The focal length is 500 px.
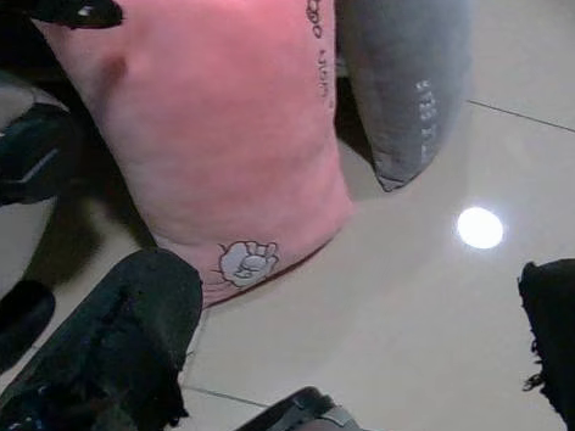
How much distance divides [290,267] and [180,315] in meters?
0.59

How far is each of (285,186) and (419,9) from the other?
0.812 ft

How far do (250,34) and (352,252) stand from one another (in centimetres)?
35.2

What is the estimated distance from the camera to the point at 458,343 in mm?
644

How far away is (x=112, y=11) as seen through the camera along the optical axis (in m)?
0.35

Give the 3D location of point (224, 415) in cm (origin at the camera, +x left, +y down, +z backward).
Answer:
(7.5, 23.9, -59.2)

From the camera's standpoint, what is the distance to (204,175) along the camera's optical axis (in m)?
0.48

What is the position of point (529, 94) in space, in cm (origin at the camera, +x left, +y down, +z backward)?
(-42.5, -21.3, -85.3)

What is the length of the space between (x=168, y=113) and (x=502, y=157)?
571 millimetres

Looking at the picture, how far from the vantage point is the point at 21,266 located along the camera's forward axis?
50.2 centimetres

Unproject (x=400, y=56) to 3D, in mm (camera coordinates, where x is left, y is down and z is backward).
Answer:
(-131, -184, -576)

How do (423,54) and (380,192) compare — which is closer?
(423,54)

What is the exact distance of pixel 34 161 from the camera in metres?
0.41

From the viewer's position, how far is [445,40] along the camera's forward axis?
1.934 ft

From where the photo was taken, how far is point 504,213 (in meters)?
0.74

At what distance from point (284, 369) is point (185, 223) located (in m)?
0.23

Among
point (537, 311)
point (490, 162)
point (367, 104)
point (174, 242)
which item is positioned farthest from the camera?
point (490, 162)

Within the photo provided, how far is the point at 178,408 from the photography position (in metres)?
0.08

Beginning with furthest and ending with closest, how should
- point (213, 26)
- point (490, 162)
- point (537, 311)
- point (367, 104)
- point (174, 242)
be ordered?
1. point (490, 162)
2. point (367, 104)
3. point (174, 242)
4. point (213, 26)
5. point (537, 311)

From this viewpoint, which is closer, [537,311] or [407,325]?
[537,311]

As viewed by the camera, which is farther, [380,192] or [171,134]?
[380,192]

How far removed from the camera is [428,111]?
64.0 centimetres
